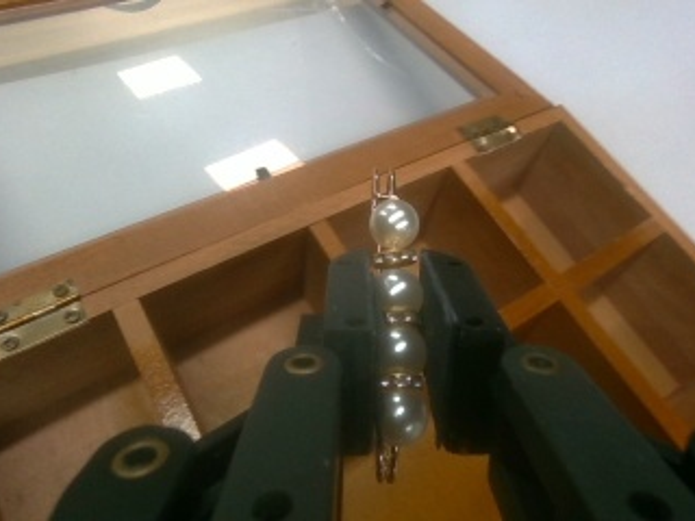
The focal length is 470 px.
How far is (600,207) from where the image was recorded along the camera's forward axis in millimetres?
205

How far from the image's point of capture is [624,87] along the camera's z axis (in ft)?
0.992

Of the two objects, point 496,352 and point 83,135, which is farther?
point 83,135

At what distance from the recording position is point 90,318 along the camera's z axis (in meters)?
0.131

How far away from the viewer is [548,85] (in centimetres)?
28.9

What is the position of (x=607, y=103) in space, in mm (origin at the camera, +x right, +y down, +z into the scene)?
(162, -98, 292)

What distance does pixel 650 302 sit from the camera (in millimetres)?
203

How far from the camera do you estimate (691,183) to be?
0.895 ft

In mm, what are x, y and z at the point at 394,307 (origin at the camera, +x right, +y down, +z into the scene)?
(10, 10, 97)

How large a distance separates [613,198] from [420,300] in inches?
5.64

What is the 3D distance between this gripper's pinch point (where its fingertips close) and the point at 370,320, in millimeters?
34

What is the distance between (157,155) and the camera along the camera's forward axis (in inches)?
8.52

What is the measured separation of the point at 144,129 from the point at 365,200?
12.3 cm

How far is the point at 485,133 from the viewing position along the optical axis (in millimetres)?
195

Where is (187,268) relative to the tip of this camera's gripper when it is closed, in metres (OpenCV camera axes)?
(-0.059, -0.005, 0.030)

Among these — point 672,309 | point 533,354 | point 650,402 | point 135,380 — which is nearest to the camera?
point 533,354

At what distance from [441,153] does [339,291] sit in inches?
4.42

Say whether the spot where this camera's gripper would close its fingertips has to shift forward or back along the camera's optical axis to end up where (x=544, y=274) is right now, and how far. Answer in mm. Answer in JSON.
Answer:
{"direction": "forward", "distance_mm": 50}

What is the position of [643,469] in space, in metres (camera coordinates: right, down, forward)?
(0.032, 0.022, 0.050)

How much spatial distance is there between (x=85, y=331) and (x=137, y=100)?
0.138 meters

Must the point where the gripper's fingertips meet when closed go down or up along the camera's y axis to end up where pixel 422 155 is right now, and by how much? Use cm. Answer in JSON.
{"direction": "up", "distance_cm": 4.8}

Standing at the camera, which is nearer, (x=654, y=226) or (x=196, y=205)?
(x=196, y=205)

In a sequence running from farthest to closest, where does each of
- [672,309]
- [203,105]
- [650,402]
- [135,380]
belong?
1. [203,105]
2. [672,309]
3. [135,380]
4. [650,402]

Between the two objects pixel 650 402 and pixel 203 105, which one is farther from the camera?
pixel 203 105

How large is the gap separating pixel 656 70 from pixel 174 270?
1.125ft

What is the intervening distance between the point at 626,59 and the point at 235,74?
260 mm

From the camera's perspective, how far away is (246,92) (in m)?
0.243
